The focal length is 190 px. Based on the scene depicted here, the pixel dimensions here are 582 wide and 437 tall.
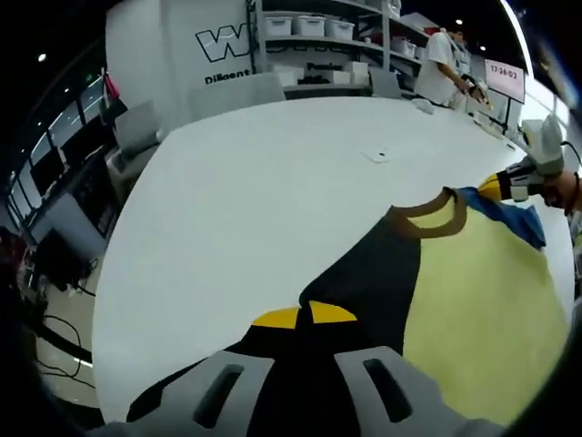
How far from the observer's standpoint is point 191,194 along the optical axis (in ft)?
0.85

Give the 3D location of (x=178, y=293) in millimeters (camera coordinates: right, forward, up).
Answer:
(-109, 147, -70)

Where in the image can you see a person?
(441, 64)

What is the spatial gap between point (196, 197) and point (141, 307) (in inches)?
6.69

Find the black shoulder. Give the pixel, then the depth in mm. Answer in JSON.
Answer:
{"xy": [372, 273], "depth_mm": 135}

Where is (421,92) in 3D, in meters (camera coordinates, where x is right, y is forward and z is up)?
(1.016, 1.048, 1.011)

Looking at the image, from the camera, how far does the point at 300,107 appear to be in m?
0.59

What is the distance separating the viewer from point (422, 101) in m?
0.72

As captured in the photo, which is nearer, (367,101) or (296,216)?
(296,216)

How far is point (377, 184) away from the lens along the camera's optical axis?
9.66 inches

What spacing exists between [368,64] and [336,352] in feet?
10.82

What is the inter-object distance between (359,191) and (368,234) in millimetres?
86

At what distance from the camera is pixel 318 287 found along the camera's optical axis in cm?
13.1

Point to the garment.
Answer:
(473,291)

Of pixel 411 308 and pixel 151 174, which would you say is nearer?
pixel 411 308

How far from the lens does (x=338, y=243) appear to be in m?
0.18

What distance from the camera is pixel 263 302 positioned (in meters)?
0.14

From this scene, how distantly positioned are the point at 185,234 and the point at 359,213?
204 mm

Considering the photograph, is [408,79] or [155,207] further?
[408,79]

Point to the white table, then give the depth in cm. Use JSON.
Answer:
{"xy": [273, 191], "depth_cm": 24.5}

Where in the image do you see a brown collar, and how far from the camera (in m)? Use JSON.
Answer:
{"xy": [427, 218], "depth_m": 0.178}

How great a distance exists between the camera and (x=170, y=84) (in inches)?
53.07
